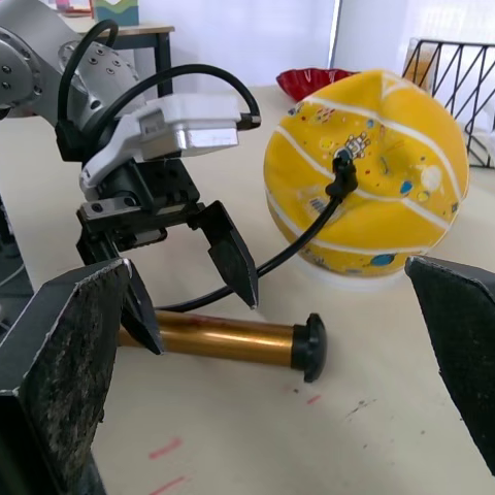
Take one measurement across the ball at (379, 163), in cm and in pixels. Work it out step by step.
Real size ~ 16.3 cm
Endpoints: (284, 235), (449, 112)
Size in pixels = sqrt((449 - 284)**2 + (235 - 112)**2) = 206 px
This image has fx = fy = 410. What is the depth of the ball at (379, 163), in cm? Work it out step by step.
Distance from the camera = focal length * real size / size in pixels = 410 * 16.3 / 206 = 32.4 cm
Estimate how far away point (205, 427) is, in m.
0.25
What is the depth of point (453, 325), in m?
0.08
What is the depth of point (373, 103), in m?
0.34
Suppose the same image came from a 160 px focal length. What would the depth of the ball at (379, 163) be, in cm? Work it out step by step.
Distance from the camera = focal length * real size / size in pixels = 160 * 16.3 / 206 = 12.7 cm
